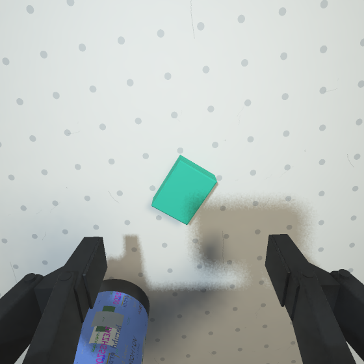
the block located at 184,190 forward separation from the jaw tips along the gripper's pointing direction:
2.1 in
